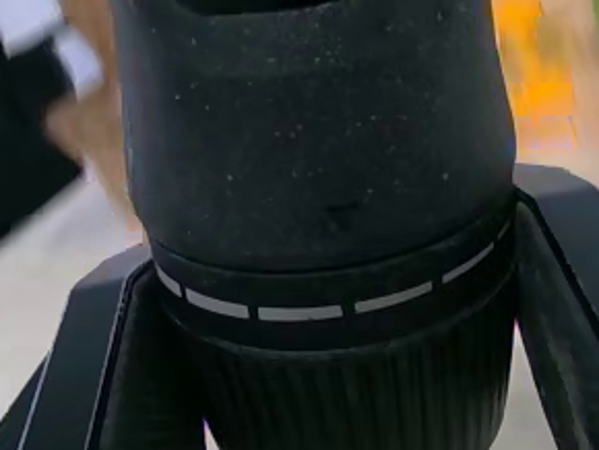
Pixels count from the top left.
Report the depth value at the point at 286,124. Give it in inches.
2.5 in
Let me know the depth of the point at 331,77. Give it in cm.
6.4 cm
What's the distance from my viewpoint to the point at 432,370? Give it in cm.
7.7 cm
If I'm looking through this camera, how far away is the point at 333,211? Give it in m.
0.067 m
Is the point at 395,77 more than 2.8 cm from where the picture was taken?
Yep
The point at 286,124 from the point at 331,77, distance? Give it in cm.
0.5 cm
